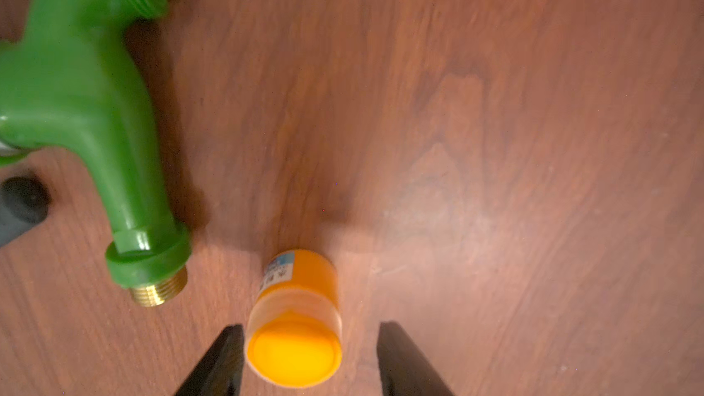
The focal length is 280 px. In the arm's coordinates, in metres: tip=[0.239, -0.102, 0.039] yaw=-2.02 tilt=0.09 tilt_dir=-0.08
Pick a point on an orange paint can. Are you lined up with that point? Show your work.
Orange paint can: pixel (294, 345)
Going straight down, the gripper lands at: (314, 330)
Error right in the image ~ -0.006 m
Error up in the image ~ 0.005 m, after correcting for the viewing angle (in raw pixels, the point is below the landing spot)
Image right, in the arm's axes = (cos(yaw), sin(yaw)) = (cos(-2.02), sin(-2.02)) = (-0.434, -0.901)
Image up, in the arm's axes = (-sin(yaw), cos(yaw)) = (0.901, -0.434)
Move = error right * image right + error up * image up = -0.006 * (-0.434, -0.901) + 0.005 * (0.901, -0.434) = (0.007, 0.003) m
Target = tip + move = (0.239, -0.102) + (0.007, 0.003) = (0.246, -0.099) m
Distance to move = sqrt(0.007**2 + 0.003**2) = 0.008 m
Lined up (within 0.02 m)? 0.008 < 0.02, so yes
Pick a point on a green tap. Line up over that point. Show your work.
Green tap: pixel (64, 91)
Going straight down, the gripper lands at: (314, 330)
Error right in the image ~ -0.066 m
Error up in the image ~ 0.074 m
Image right, in the arm's axes = (cos(yaw), sin(yaw)) = (cos(-2.02), sin(-2.02)) = (-0.434, -0.901)
Image up, in the arm's axes = (-sin(yaw), cos(yaw)) = (0.901, -0.434)
Move = error right * image right + error up * image up = -0.066 * (-0.434, -0.901) + 0.074 * (0.901, -0.434) = (0.095, 0.027) m
Target = tip + move = (0.239, -0.102) + (0.095, 0.027) = (0.334, -0.075) m
Distance to move = sqrt(0.095**2 + 0.027**2) = 0.099 m
Lined up to begin with (within 0.02 m)? 0.099 >= 0.02, so no
